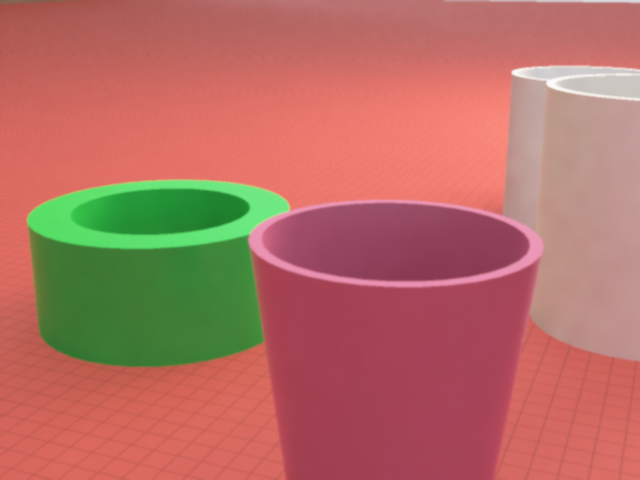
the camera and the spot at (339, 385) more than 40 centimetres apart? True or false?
false
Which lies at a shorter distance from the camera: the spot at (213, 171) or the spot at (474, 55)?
spot at (213, 171)
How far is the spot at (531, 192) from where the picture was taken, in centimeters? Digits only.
49.9
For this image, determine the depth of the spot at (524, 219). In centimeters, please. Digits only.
50.7
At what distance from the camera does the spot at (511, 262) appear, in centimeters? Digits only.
21.4
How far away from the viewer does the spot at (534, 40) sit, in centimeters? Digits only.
192.7
